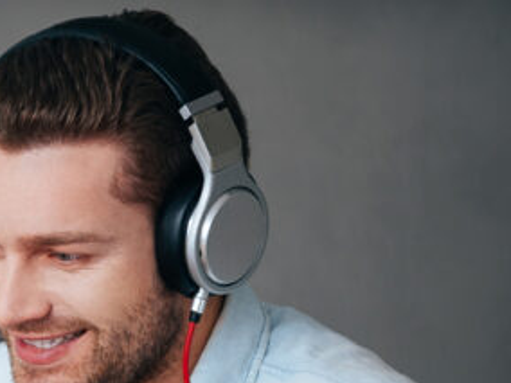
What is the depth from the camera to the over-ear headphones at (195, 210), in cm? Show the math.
Opposite edges: (81, 17), (243, 285)
Physical size across the view ≈ 21.8 cm
Apparent size = sqrt((243 - 81)^2 + (285 - 17)^2) = 313 px
Focal length ≈ 5930 px
Depth = focal length * physical size / apparent size = 5930 * 21.8 / 313 = 413.0 cm
